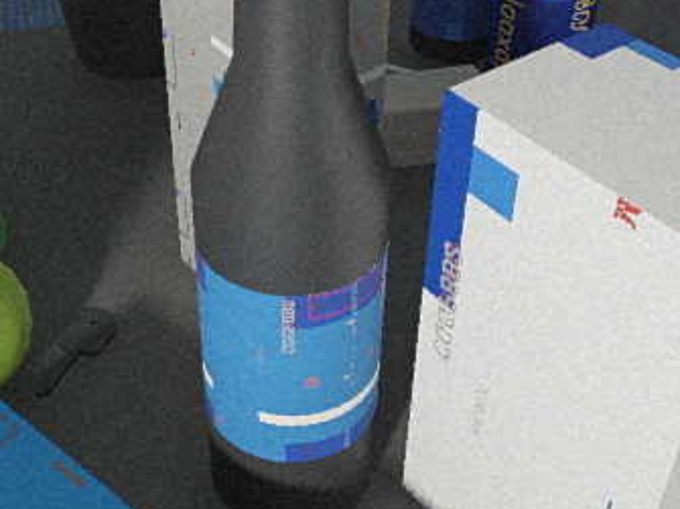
[request] What's the distance from my viewpoint to the surface at column 530, row 487? Give it in inches. Tell me briefly.
[reply] 13.2 inches.
[request] Can you tell if the key at column 78, row 343 is more than 31 inches away from the camera?
[reply] nope
[request] For this image, determine the depth of the surface at column 281, row 207. Give it in inches. Tell me briefly.
[reply] 11.5 inches, roughly.
[request] camera to the bottle at column 291, row 207 distance pls
Give it in inches. Answer in a sentence.
[reply] It's roughly 11.5 inches from the lens.
[request] What is the distance between the camera and the box at column 624, row 327? Give it in inches. Answer in a sentence.
[reply] The box at column 624, row 327 sits about 10.7 inches away.
[request] I want to know how far the surface at column 218, row 351 is from the camera. Give it in inches. Tell me briefly.
[reply] Close to 13.4 inches.
